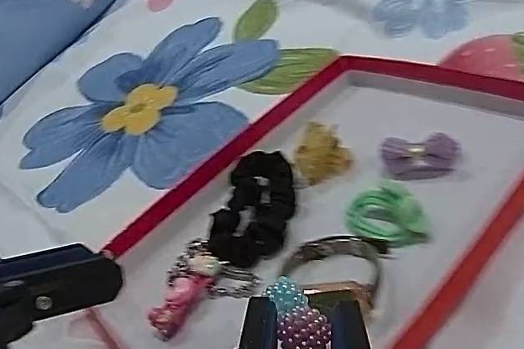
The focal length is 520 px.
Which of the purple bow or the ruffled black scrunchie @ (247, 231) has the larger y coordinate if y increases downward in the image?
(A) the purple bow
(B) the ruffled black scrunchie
B
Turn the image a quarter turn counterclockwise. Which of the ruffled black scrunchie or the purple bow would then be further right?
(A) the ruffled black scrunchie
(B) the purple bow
A
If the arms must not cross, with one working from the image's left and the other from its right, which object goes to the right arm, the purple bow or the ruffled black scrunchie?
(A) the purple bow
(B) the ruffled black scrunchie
A
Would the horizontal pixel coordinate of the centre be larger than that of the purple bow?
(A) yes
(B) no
B
